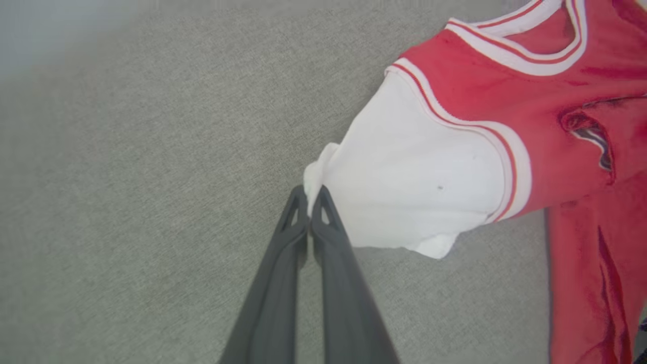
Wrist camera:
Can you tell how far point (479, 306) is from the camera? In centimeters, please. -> 16.8
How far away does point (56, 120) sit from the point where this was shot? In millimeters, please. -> 196
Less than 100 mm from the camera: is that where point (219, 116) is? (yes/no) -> No.
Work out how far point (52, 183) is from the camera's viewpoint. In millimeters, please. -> 181
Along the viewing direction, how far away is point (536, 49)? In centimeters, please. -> 20.6
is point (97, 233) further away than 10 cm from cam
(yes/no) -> Yes.
